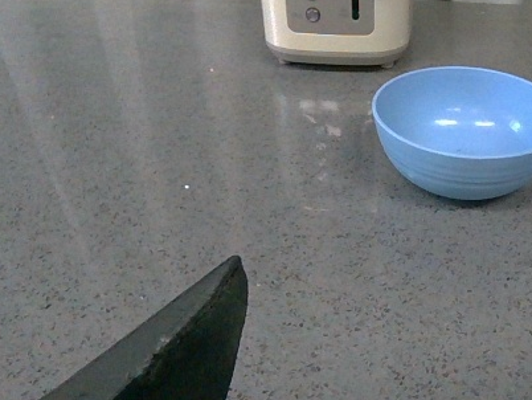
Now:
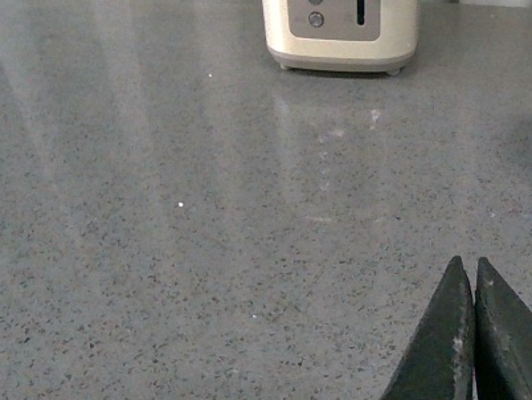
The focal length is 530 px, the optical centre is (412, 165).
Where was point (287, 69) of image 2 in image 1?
[286, 63]
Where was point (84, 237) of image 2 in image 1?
[96, 217]
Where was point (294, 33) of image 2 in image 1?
[292, 28]
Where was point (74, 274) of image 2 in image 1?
[89, 249]
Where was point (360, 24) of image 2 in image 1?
[355, 19]
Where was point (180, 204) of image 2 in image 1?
[186, 187]
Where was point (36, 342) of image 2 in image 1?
[56, 308]
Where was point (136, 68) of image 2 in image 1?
[140, 64]
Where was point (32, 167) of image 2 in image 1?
[44, 155]
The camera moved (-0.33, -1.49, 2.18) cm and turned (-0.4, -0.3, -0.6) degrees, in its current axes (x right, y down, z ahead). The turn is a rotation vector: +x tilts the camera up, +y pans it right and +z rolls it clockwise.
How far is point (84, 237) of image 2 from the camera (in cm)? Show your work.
Same point in image 1: (96, 217)
Lens distortion: small
With the camera's turn undone = (96, 217) rotated by (0.4, 0.3, 0.6) degrees = (99, 210)
Shift in y = 210 - 237 = -27 px
Pixels from centre = 210 - 165 = 45 px
Depth = (focal length * move down - pixels from centre * move ahead) / shift = (530 * (-1.49) - 45 * 2.18) / (-27) = (-789.7 - 98.1) / (-27) = -887.8 / (-27) = 32.9 cm
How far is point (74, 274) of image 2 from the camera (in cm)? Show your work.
Same point in image 1: (89, 249)
Lens distortion: small
With the camera's turn undone = (89, 249) rotated by (0.4, 0.3, 0.6) degrees = (92, 242)
Shift in y = 242 - 274 = -32 px
Pixels from centre = 242 - 165 = 77 px
Depth = (focal length * move down - pixels from centre * move ahead) / shift = (530 * (-1.49) - 77 * 2.18) / (-32) = (-789.7 - 167.86) / (-32) = -957.56 / (-32) = 29.9 cm
